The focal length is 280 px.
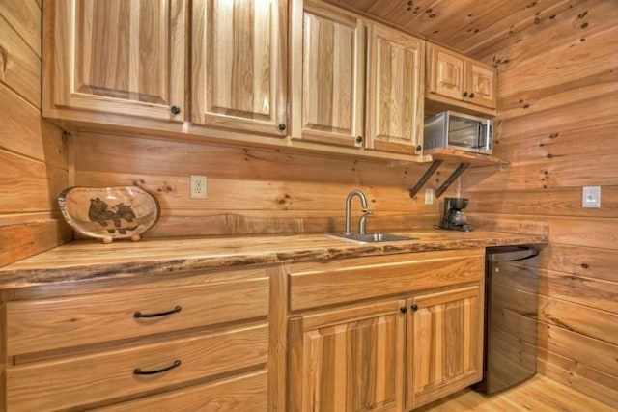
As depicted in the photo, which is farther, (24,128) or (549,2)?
(549,2)

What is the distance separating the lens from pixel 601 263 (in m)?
1.56

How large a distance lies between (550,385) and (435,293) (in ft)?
3.57

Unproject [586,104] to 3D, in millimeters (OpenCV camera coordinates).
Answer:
(1607, -587, 1613)

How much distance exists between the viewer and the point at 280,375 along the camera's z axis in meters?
1.04

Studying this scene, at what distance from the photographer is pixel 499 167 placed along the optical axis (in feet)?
6.71

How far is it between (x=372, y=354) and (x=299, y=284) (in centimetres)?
50

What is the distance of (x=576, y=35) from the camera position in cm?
165

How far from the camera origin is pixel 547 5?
1.62 metres

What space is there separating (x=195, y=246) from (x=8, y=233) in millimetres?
525

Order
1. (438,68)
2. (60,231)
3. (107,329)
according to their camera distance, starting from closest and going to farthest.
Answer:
1. (107,329)
2. (60,231)
3. (438,68)

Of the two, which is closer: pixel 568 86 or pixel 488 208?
pixel 568 86

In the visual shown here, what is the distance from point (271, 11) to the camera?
4.28 feet

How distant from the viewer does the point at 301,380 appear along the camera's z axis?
42.4 inches

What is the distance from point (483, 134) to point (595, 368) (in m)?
1.50

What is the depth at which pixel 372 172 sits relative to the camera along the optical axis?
76.7 inches

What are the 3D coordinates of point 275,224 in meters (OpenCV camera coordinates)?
(-0.20, 0.11, 1.66)

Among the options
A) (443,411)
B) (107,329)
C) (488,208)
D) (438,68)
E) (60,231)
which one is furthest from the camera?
(488,208)

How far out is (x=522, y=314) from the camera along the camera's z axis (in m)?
1.67

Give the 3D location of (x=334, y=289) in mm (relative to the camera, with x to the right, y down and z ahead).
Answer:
(104, 342, 1134)

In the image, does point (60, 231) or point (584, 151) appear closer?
point (60, 231)

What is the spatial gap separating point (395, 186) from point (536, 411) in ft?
4.79

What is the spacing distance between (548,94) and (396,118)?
1.04 meters
